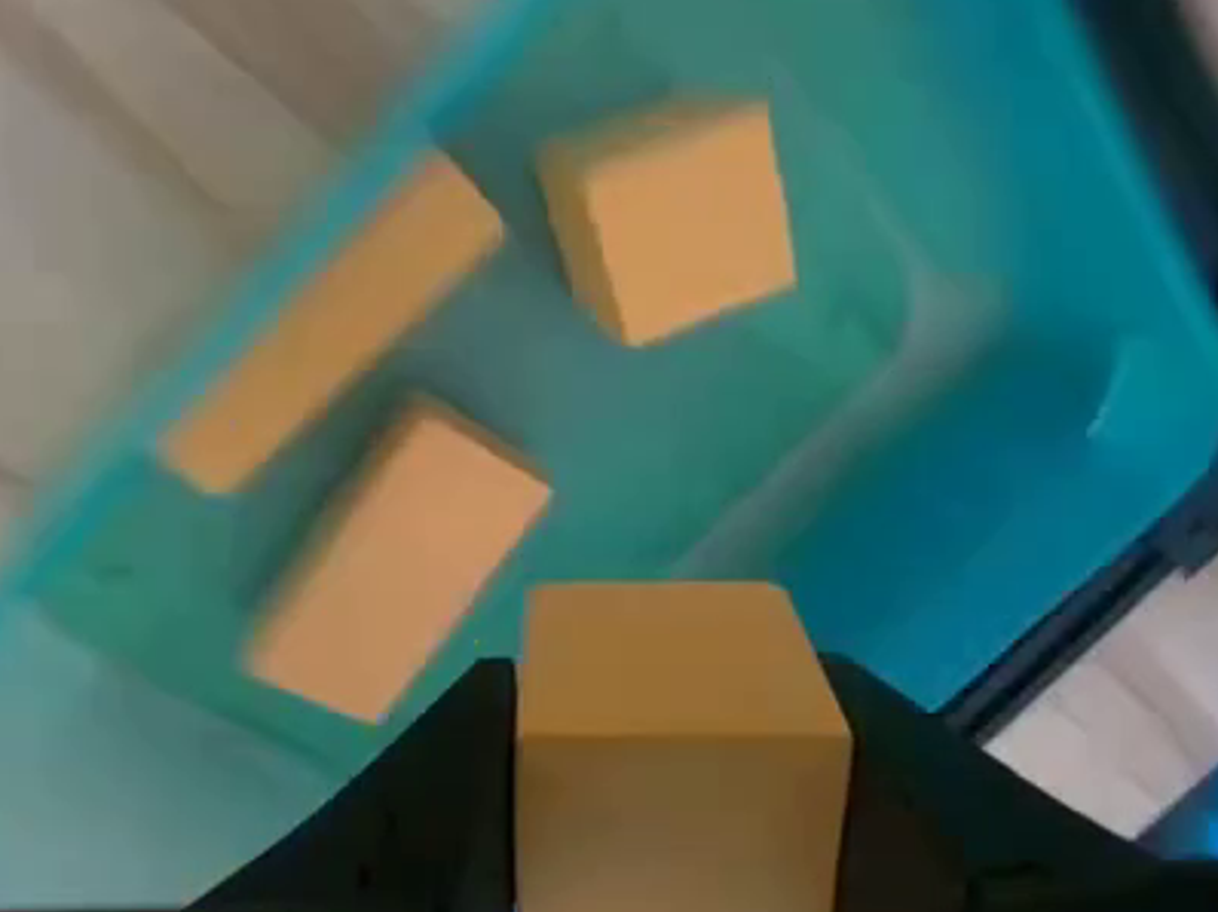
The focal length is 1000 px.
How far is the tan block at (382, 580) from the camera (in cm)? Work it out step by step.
Actual size ≈ 6.2 cm
Endpoints: (299, 692), (490, 437)
Size in the image = √((490 - 299)² + (692 - 437)²) = 319 px
Distance from the camera = focal length · actual size / size in the image = 1000 · 6.2 / 319 = 19.4 cm
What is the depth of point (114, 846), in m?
0.230
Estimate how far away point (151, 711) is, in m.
0.217
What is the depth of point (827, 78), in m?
0.192
